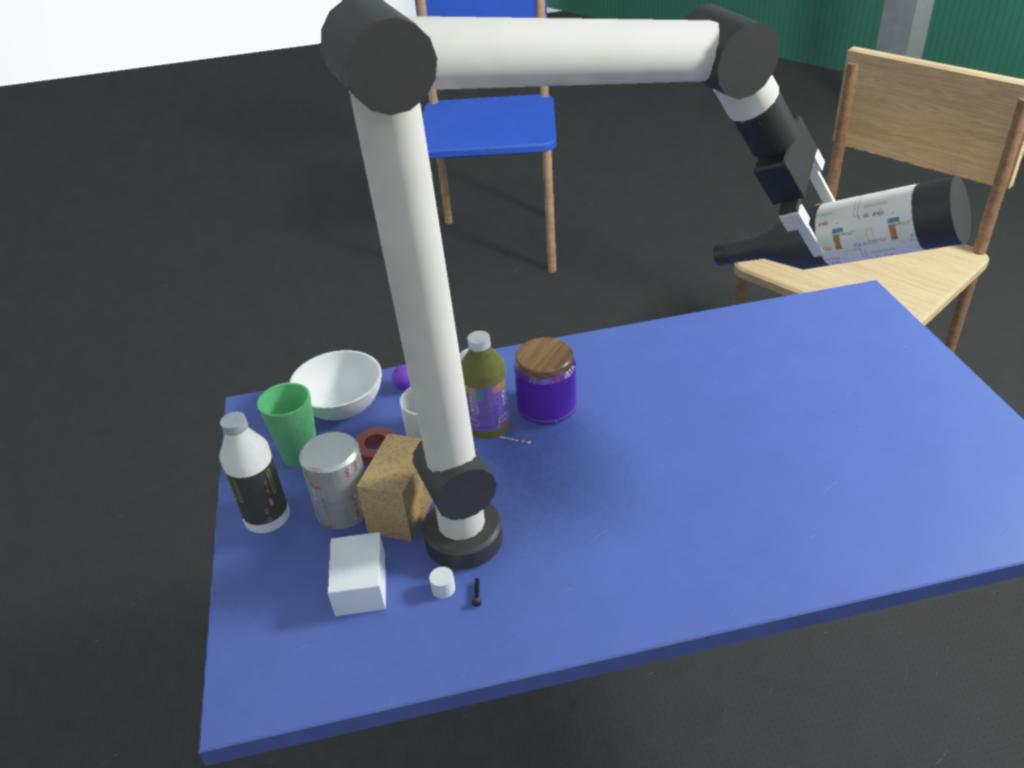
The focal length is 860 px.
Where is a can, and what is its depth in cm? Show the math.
Location: (334, 478)
Edges: (323, 434), (351, 526)
Span in pixels = √((351 − 323)² + (526 − 434)²) = 96 px
Real span ≈ 12.5 cm
Distance = focal length × real span ÷ span in pixels = 860 × 12.5 ÷ 96 = 112.0 cm
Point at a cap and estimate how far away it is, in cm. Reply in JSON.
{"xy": [442, 582], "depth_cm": 101.3}
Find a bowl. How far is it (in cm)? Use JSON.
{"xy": [340, 383], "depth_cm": 134.5}
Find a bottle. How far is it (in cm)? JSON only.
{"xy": [485, 388], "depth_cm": 117.9}
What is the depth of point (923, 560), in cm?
102.0
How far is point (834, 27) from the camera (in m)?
4.11
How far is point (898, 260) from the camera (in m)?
1.99
